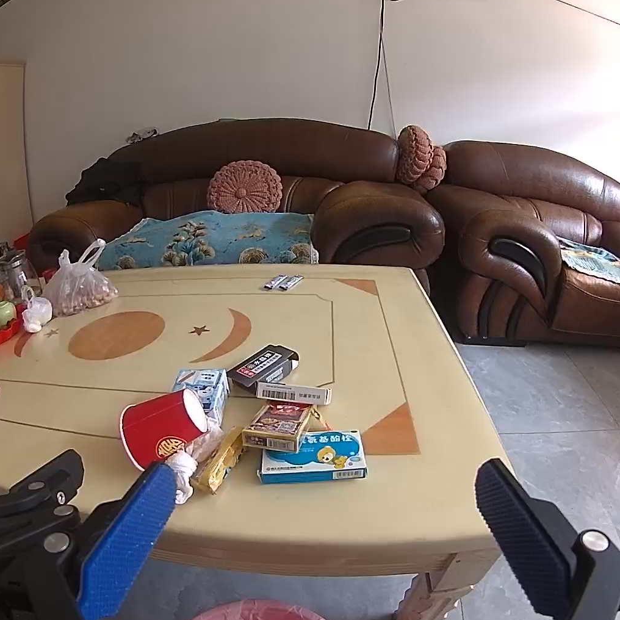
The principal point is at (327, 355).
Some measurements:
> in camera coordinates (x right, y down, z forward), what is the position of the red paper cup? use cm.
(-17.1, 7.1, 36.3)
